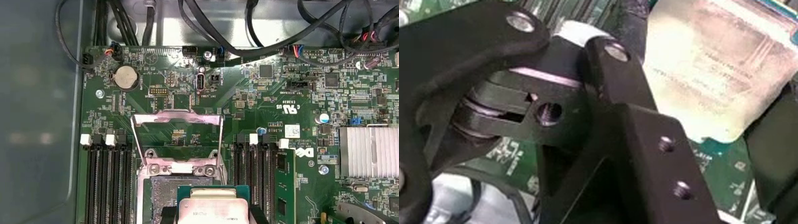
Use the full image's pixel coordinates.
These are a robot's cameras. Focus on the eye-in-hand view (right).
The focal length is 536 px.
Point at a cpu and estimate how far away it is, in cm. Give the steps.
Pixel: (728, 58)
Edge pixels: (649, 17), (776, 95)
Span in pixels = sqrt((776 - 649)^2 + (95 - 17)^2) = 149 px
Actual span ≈ 4.2 cm
Distance from the camera = focal length * actual span / span in pixels = 536 * 4.2 / 149 = 15.1 cm
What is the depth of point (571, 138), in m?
0.110
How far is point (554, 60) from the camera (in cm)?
10.8
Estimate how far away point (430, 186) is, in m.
0.065
